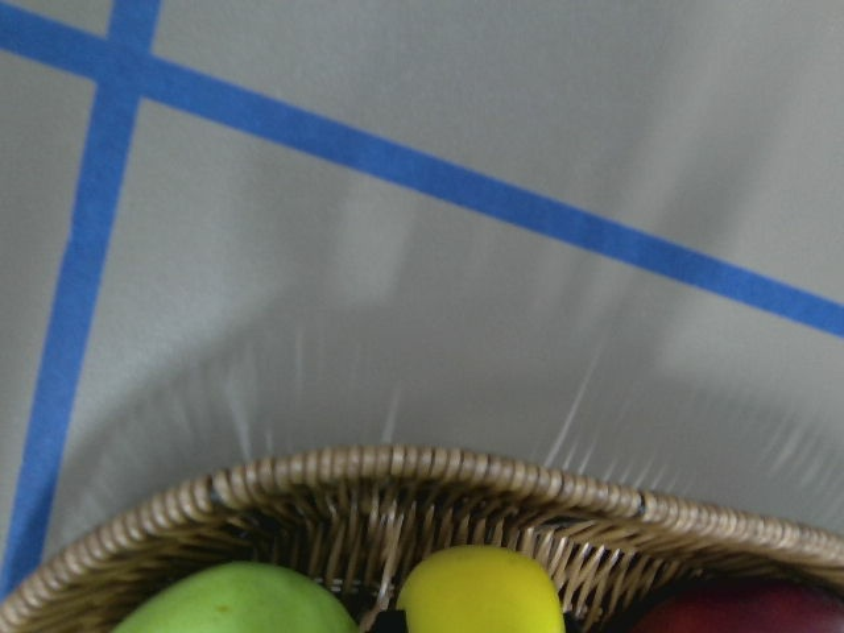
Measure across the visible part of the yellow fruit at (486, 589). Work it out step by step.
Actual span ≈ 3.9 cm
Endpoints: (402, 589), (554, 589)
Span in pixels = 554 − 402 = 152 px
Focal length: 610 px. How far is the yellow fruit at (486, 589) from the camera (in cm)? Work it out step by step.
Depth = focal length × actual span / span in pixels = 610 × 3.9 / 152 = 15.7 cm
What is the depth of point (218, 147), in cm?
15.1
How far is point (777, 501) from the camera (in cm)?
21.4
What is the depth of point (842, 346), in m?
0.199
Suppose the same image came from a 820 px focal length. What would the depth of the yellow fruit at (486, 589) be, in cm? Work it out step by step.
Depth = focal length × actual span / span in pixels = 820 × 3.9 / 152 = 21.0 cm
